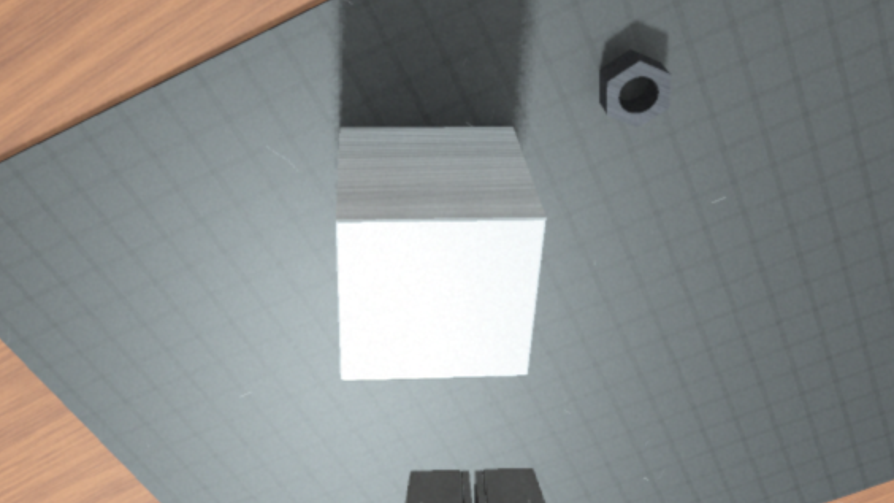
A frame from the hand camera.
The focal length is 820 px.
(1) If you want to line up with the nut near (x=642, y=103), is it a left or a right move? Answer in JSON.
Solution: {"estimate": "right"}
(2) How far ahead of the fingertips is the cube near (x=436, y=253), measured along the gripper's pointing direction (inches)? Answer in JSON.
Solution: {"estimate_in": 1.8}
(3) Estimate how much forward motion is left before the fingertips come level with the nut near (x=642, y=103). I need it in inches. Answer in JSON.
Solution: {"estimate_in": 3.5}
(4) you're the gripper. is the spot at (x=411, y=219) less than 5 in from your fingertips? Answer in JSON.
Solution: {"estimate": true}
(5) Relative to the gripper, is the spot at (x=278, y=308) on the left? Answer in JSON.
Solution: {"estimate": true}
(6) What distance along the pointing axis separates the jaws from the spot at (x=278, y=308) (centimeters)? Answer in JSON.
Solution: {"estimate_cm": 9.3}
